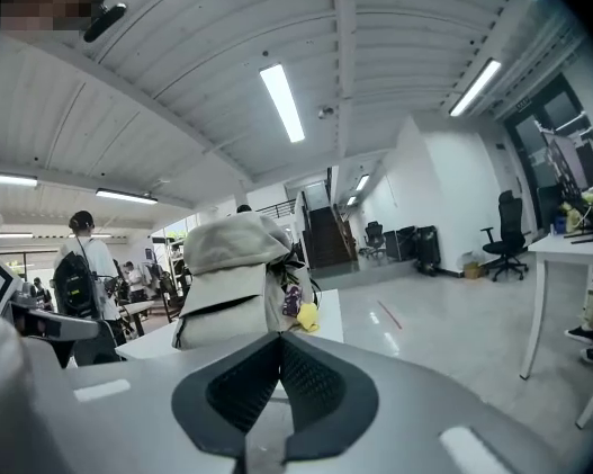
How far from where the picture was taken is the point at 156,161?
6.924 feet

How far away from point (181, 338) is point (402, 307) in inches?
92.71

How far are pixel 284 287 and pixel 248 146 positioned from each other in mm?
2917

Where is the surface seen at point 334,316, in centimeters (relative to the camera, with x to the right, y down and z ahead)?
(11.8, 23.8, 47.1)

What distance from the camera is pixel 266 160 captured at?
3259mm

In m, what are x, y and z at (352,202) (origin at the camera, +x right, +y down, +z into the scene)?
(1.608, -1.004, 4.725)

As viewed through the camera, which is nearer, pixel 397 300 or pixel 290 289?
pixel 290 289

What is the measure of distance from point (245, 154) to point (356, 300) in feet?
10.501

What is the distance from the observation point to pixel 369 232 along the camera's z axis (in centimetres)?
413.7

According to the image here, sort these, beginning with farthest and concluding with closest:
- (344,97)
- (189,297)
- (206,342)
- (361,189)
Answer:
1. (361,189)
2. (344,97)
3. (189,297)
4. (206,342)

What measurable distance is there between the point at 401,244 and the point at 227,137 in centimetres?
376.4

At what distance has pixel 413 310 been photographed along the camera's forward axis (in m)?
1.717

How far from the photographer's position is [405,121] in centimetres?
257.2

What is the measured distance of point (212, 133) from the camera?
2.083 meters

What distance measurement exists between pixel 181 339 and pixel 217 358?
37.9cm

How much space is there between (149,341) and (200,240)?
486mm

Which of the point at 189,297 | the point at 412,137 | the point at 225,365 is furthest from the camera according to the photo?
the point at 412,137

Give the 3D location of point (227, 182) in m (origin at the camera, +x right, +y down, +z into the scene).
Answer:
(-1.542, -1.250, 3.590)

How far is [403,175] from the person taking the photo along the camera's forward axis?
3.198m

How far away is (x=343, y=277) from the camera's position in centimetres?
339.9

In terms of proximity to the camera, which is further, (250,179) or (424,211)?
(250,179)

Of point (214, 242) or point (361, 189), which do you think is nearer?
point (214, 242)

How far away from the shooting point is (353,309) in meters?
2.281
